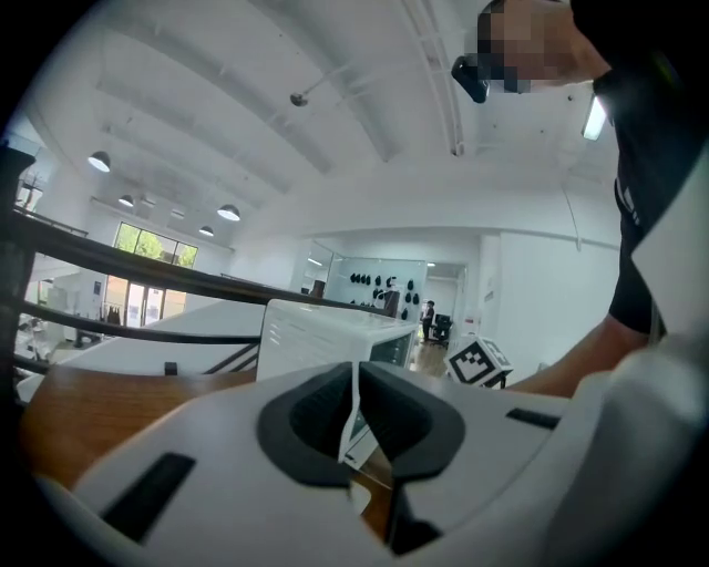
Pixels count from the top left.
point [334, 144] distance to camera (feet): 8.3
point [454, 241] distance to camera (feet): 11.1
point [365, 240] distance to camera (feet): 14.9
point [337, 251] distance to camera (feet): 15.6
point [439, 360] distance to camera (feet): 11.8
point [334, 134] distance to camera (feet): 7.6
point [301, 207] camera range (feet): 11.4
